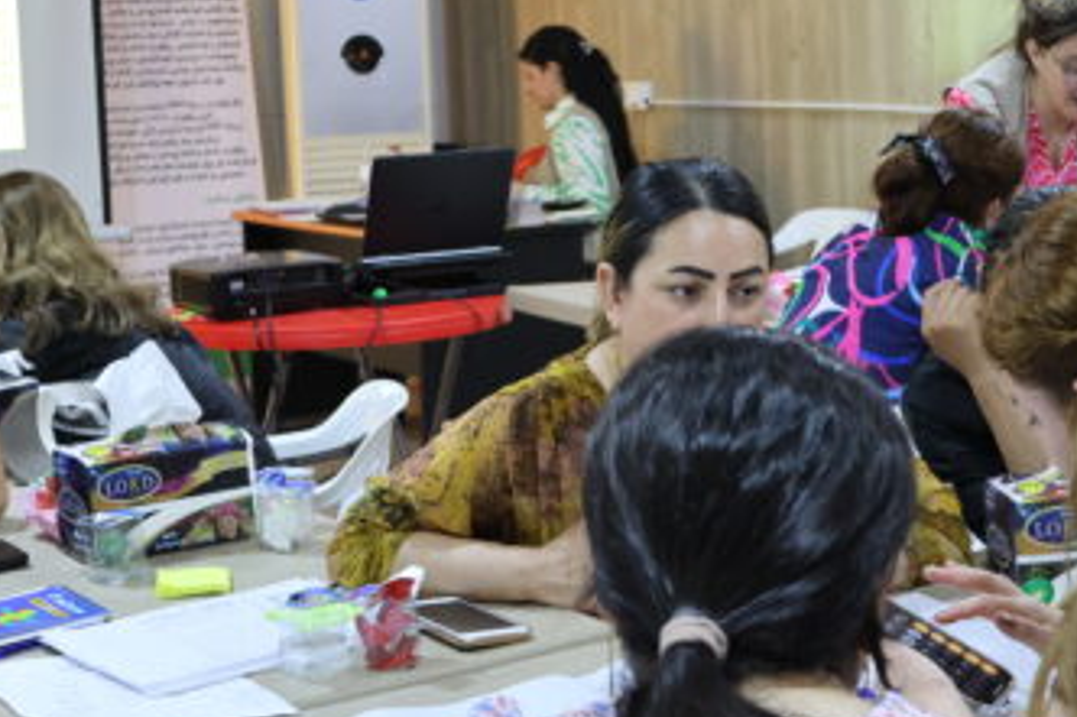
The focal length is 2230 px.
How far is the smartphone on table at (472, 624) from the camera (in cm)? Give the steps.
Edges: (415, 604), (529, 639)
Physical size ≈ 13.9 cm
Apparent size = √((529 − 415)² + (639 − 604)²) = 119 px
Depth = focal length × physical size ÷ apparent size = 2230 × 13.9 ÷ 119 = 260.5 cm
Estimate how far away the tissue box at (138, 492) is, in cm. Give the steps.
Edges: (51, 497), (261, 462)
Physical size ≈ 28.8 cm
Apparent size = √((261 − 51)² + (497 − 462)²) = 213 px
Depth = focal length × physical size ÷ apparent size = 2230 × 28.8 ÷ 213 = 301.5 cm
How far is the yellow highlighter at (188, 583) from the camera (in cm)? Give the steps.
Edges: (152, 585), (233, 579)
Physical size ≈ 10.3 cm
Apparent size = √((233 − 152)² + (585 − 579)²) = 81 px
Depth = focal length × physical size ÷ apparent size = 2230 × 10.3 ÷ 81 = 283.6 cm
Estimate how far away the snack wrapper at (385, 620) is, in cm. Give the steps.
Edges: (391, 576), (388, 671)
Physical size ≈ 10.5 cm
Apparent size = √((391 − 388)² + (671 − 576)²) = 95 px
Depth = focal length × physical size ÷ apparent size = 2230 × 10.5 ÷ 95 = 246.5 cm
